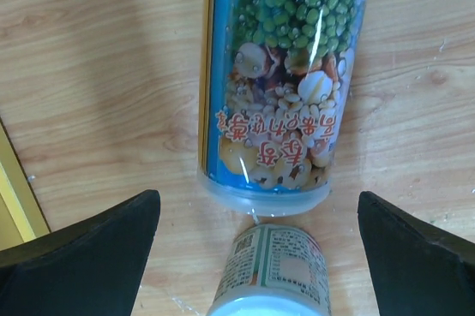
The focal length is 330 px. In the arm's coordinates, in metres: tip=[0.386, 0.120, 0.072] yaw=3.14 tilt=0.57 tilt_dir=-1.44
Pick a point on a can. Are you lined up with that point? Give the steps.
Can: pixel (269, 313)
Spot straight below the gripper: (257, 200)
Offset right in the image ~ 0.006 m
Offset up in the image ~ -0.051 m
Image right, in the arm's axes = (cos(yaw), sin(yaw)) = (cos(3.14), sin(3.14)) = (-1.000, 0.002)
Image up, in the arm's axes = (-sin(yaw), cos(yaw)) = (-0.002, -1.000)
Move = offset right * image right + offset up * image up = 0.006 * (-1.000, 0.002) + (-0.051) * (-0.002, -1.000) = (-0.006, 0.051) m
Target = tip + move = (0.386, 0.120) + (-0.006, 0.051) = (0.380, 0.171) m
Distance to move = sqrt((-0.006)**2 + 0.051**2) = 0.051 m
Lined up (within 0.02 m)? 0.051 >= 0.02, so no
